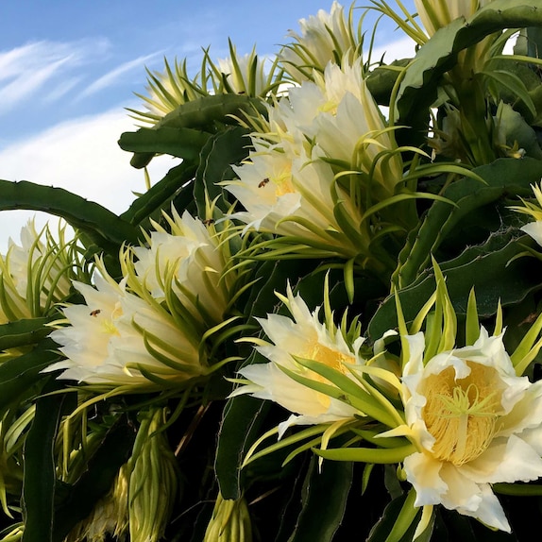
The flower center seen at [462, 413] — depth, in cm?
123.7 centimeters.
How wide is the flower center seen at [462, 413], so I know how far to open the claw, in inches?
3.7 inches.
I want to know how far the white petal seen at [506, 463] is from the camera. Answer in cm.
124.4 centimeters.
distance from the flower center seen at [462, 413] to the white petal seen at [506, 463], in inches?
3.3 inches.
